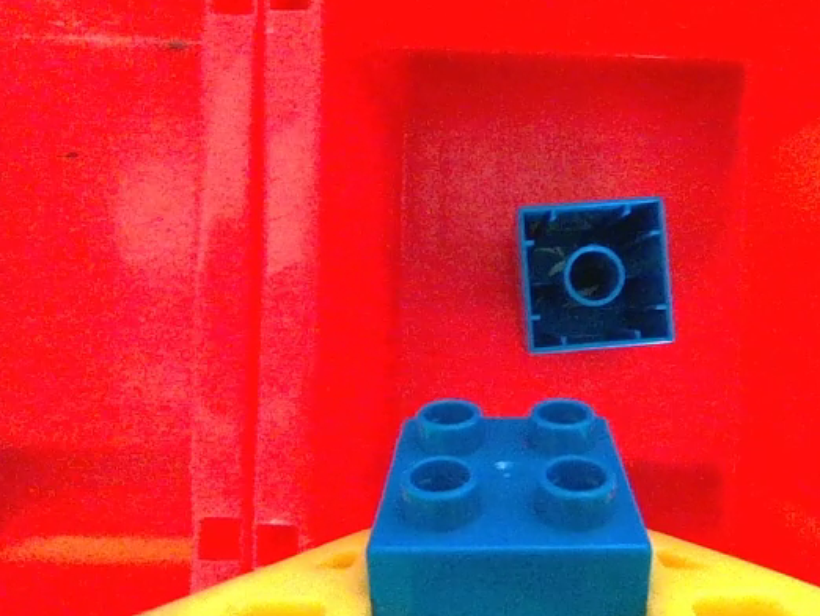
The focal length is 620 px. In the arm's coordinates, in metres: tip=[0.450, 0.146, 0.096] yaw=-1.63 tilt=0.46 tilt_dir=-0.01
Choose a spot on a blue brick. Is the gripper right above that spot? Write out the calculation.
Blue brick: at (508, 549)
Going straight down, the gripper lands at: (500, 562)
Error right in the image ≈ 0.001 m
Error up in the image ≈ 0.011 m
Image right, in the arm's axes = (cos(yaw), sin(yaw)) = (cos(-1.63), sin(-1.63)) = (-0.059, -0.998)
Image up, in the arm's axes = (-sin(yaw), cos(yaw)) = (0.998, -0.059)
Move = error right × image right + error up × image up = 0.001 × (-0.059, -0.998) + 0.011 × (0.998, -0.059) = (0.011, -0.002) m
Goal = tip + move = (0.450, 0.146) + (0.011, -0.002) = (0.461, 0.144) m
Length of the move = √(0.011² + (-0.002)²) = 0.011 m
Lined up (within 0.02 m)? 0.011 < 0.02, so yes
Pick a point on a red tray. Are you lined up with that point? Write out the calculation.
Red tray: at (270, 153)
Going straight down, the gripper lands at: (500, 562)
Error right in the image ≈ -0.037 m
Error up in the image ≈ 0.064 m
Image right, in the arm's axes = (cos(yaw), sin(yaw)) = (cos(-1.63), sin(-1.63)) = (-0.059, -0.998)
Image up, in the arm's axes = (-sin(yaw), cos(yaw)) = (0.998, -0.059)
Move = error right × image right + error up × image up = -0.037 × (-0.059, -0.998) + 0.064 × (0.998, -0.059) = (0.066, 0.033) m
Goal = tip + move = (0.450, 0.146) + (0.066, 0.033) = (0.516, 0.179) m
Length of the move = √(0.066² + 0.033²) = 0.074 m
Lined up (within 0.02 m)? 0.074 ≥ 0.02, so no
